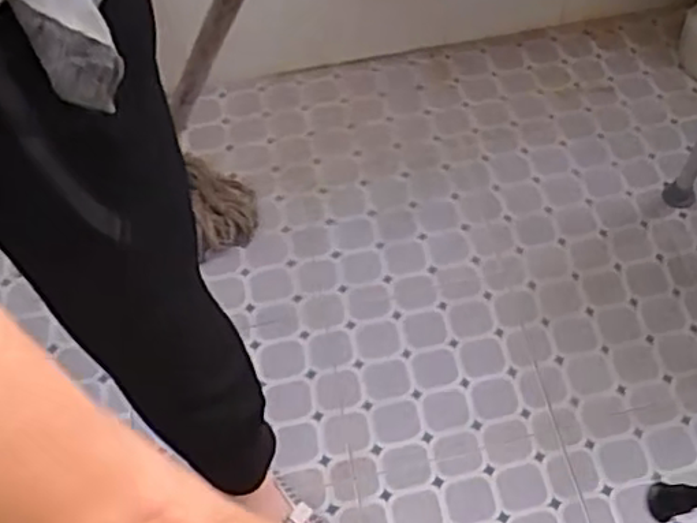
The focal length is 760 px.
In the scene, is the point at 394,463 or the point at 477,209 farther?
the point at 477,209

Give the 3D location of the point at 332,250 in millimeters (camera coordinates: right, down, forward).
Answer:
(-22, -15, 1361)

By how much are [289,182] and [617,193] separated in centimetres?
60.3

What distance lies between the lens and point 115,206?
0.602 metres

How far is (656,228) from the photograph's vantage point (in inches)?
51.42

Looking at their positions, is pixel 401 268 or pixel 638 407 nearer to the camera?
pixel 638 407

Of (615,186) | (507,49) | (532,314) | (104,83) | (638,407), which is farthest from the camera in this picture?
(507,49)

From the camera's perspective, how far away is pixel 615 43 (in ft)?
5.495

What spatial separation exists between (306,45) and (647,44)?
28.68 inches

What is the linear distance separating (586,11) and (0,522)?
178.4 centimetres

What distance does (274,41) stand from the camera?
1.687 m

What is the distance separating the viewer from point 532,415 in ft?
3.561

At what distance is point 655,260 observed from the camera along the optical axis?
126.2 centimetres

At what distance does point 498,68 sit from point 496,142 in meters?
0.254

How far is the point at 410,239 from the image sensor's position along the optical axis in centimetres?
135.2

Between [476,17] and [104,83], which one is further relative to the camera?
[476,17]

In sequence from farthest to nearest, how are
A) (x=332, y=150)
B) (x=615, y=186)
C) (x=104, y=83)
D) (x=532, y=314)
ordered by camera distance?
(x=332, y=150), (x=615, y=186), (x=532, y=314), (x=104, y=83)

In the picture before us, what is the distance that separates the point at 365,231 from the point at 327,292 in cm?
14.8

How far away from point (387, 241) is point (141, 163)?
0.763 meters

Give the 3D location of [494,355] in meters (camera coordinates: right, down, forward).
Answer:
(0.227, 0.147, 1.178)

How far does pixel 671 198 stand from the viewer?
4.335 ft

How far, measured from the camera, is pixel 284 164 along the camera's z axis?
1549mm

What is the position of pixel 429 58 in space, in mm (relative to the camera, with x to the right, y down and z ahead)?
(179, -421, 1681)
